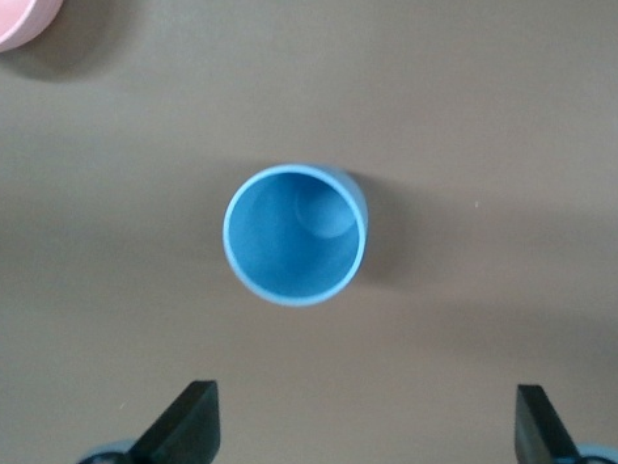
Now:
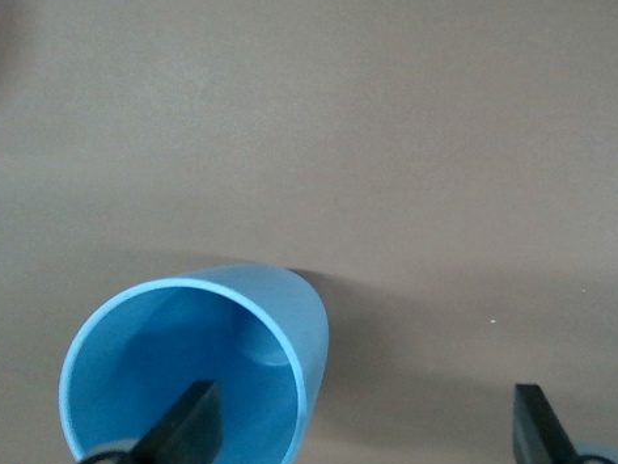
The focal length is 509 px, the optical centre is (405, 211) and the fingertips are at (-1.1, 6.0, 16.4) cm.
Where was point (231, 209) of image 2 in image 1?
[294, 129]
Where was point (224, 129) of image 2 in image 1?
[286, 72]
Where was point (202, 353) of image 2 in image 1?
[283, 228]
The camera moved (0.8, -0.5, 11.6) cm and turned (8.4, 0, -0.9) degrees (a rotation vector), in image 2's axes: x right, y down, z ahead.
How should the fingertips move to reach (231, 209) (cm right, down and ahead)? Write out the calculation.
In image 1: (294, 129)
Lens distortion: small
With the camera's turn undone = (294, 129) rotated by (-8.4, 0, 0.9) degrees = (296, 203)
Disparity in x = 296 − 231 = 65 px
Pixels from centre = 296 − 405 = -109 px
Depth = (focal length × move right − pixels from centre × move ahead) ÷ disparity = (509 × 0.8 − (-109) × 11.6) ÷ 65 = (407.2 − (-1264.4)) ÷ 65 = 1671.6 ÷ 65 = 25.7 cm
Right of the camera = (x − centre x) × depth ÷ focal length = (231 − 405) × 25.7 ÷ 509 = -8.8 cm
Down from the camera = (y − centre y) × depth ÷ focal length = (209 − 211) × 25.7 ÷ 509 = -0.1 cm
From the fingertips = (right, down, depth) − fingertips = (-8.8, -0.1, 25.7) − (-1.1, 6.0, 16.4) = (-7.7, -6.1, 9.3) cm
Between the fingers? no
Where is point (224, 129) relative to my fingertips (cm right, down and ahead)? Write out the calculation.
In image 1: (286, 72)
Lens distortion: small
With the camera's turn undone = (286, 72) rotated by (-8.4, 0, 0.9) degrees = (291, 148)
Disparity in x = 291 − 224 = 67 px
Pixels from centre = 291 − 405 = -114 px
Depth = (focal length × move right − pixels from centre × move ahead) ÷ disparity = (509 × 0.8 − (-114) × 11.6) ÷ 67 = (407.2 − (-1322.4)) ÷ 67 = 1729.6 ÷ 67 = 25.8 cm
Right of the camera = (x − centre x) × depth ÷ focal length = (224 − 405) × 25.8 ÷ 509 = -9.2 cm
Down from the camera = (y − centre y) × depth ÷ focal length = (129 − 211) × 25.8 ÷ 509 = -4.2 cm
From the fingertips = (right, down, depth) − fingertips = (-9.2, -4.2, 25.8) − (-1.1, 6.0, 16.4) = (-8.1, -10.2, 9.4) cm
Between the fingers? no
